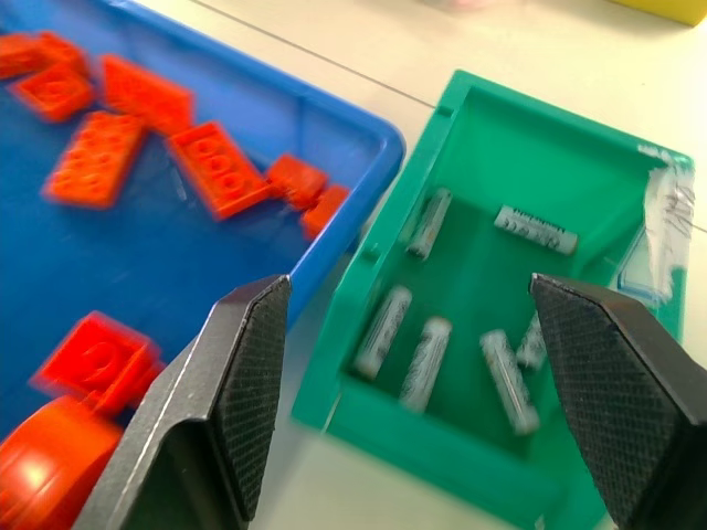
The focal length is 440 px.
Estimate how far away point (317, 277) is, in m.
0.180
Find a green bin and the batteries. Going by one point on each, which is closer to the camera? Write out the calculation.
Green bin: pixel (487, 133), depth ≈ 23.4 cm
Batteries: pixel (534, 230), depth ≈ 25.8 cm
Depths: 23.4 < 25.8
Closer: green bin
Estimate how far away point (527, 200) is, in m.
0.253
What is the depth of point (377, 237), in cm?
17.5
